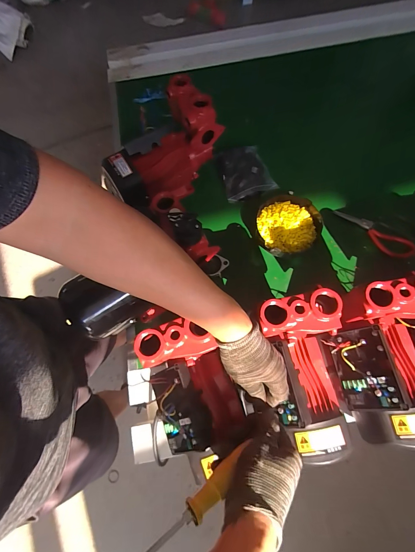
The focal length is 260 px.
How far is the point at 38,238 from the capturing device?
0.235 meters

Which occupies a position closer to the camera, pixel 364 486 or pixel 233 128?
pixel 233 128

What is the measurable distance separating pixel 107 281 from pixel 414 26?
111.1cm

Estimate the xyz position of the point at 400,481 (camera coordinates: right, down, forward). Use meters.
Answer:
(0.782, 0.834, 1.049)

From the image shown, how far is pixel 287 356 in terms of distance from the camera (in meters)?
0.407

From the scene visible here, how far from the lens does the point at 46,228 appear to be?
0.749ft

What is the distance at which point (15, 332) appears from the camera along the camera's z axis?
0.838ft

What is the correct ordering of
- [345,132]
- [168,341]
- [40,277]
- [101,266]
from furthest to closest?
1. [40,277]
2. [345,132]
3. [168,341]
4. [101,266]

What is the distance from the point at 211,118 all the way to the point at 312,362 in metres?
0.479

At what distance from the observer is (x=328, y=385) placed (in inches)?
16.28

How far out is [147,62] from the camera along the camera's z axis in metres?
0.808

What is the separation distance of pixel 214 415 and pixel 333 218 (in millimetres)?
508

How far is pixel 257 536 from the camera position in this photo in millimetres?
243

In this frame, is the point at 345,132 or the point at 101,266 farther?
the point at 345,132

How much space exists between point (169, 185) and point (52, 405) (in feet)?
1.560

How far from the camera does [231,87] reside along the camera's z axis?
0.837 m

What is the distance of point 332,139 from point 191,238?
843 mm

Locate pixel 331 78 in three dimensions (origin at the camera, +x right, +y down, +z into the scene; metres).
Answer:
(0.387, -0.614, 0.806)

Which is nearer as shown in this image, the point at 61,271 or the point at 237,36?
the point at 237,36

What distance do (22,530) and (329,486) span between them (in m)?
1.257

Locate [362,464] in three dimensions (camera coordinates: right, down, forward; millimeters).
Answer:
(678, 829, 1136)

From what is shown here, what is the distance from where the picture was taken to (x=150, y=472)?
109.7 centimetres

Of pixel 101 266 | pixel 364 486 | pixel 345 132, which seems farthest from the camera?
pixel 364 486
